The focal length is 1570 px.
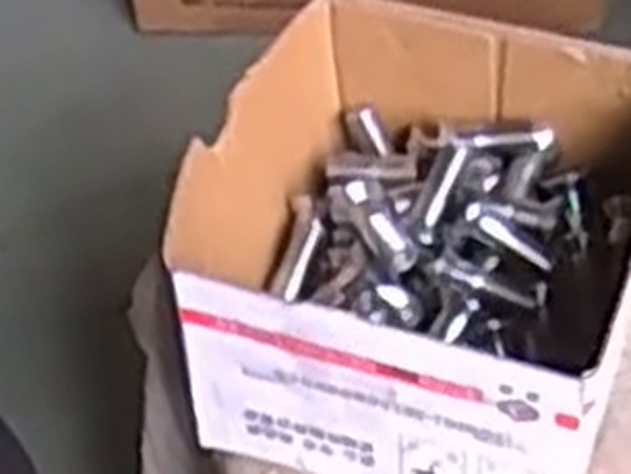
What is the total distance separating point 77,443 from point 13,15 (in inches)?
17.47

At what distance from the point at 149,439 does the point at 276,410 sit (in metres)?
0.16

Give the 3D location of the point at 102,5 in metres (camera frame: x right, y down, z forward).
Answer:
(-0.159, -0.174, 1.226)

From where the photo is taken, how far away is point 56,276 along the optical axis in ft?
3.35

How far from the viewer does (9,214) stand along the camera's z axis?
3.593 feet

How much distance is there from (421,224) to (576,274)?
0.06 meters

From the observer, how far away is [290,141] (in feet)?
1.84

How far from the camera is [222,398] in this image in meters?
0.50

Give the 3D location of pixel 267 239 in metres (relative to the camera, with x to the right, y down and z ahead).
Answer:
(-0.016, 0.001, 0.555)

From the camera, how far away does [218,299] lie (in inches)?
18.22

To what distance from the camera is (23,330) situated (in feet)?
3.27

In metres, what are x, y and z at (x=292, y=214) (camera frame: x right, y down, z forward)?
(-0.008, -0.008, 0.564)

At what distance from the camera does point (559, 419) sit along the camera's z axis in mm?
440

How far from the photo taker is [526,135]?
0.55m

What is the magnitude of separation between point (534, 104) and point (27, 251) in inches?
21.82

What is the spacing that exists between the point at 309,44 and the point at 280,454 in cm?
14.5

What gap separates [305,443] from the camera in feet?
1.64
